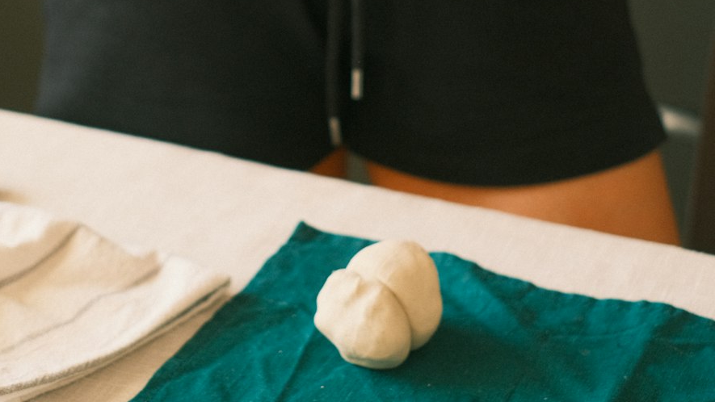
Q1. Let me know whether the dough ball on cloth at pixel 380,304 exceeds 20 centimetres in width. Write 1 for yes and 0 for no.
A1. 0

